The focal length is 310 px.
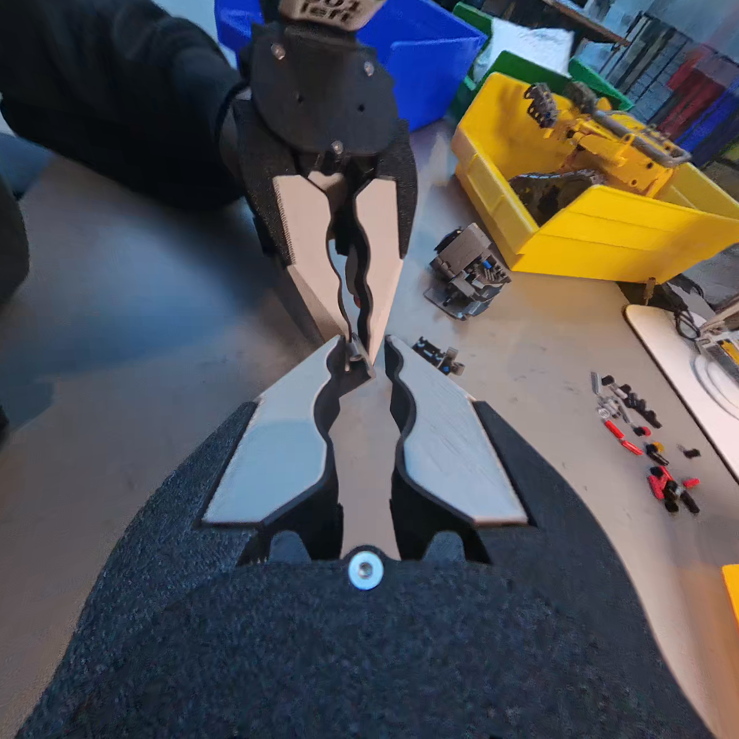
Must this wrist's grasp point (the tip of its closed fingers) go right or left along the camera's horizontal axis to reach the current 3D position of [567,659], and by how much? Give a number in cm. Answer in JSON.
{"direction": "right", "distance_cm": 2.7}

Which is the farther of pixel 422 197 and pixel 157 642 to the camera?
pixel 422 197

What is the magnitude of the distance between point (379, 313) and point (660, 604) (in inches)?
9.85

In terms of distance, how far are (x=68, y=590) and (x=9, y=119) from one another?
32.5 centimetres

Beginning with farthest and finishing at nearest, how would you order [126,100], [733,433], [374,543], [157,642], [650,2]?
1. [650,2]
2. [733,433]
3. [126,100]
4. [374,543]
5. [157,642]

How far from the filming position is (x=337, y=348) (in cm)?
12.5

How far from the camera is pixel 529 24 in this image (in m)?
2.610

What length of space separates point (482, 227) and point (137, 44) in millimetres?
332

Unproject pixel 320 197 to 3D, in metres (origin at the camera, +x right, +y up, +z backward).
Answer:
(-0.025, 0.086, -0.155)

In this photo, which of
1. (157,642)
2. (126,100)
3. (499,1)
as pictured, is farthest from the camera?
(499,1)

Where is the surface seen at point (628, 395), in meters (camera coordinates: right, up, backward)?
(0.235, -0.023, -0.282)

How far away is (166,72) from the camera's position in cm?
19.3

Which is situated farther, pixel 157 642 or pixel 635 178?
pixel 635 178

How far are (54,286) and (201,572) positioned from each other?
0.713 ft

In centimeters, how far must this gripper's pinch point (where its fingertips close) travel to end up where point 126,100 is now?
24.4

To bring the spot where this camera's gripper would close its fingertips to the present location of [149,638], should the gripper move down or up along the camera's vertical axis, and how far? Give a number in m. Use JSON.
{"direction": "down", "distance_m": 0.053}

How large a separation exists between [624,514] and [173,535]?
0.914 feet

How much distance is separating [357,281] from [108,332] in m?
0.146

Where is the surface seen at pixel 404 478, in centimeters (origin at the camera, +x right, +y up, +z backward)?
(0.8, -2.5, -7.2)

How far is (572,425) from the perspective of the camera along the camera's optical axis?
0.248 meters

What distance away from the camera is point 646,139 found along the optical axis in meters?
0.306

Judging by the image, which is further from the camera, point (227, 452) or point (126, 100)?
point (126, 100)

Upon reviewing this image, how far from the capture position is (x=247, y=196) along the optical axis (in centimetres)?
14.7

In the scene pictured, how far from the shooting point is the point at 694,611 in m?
0.197

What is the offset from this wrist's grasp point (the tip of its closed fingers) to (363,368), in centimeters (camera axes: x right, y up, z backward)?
(-0.3, -1.4, -1.2)

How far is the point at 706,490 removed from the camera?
0.255 meters

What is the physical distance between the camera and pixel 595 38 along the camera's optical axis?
231.1cm
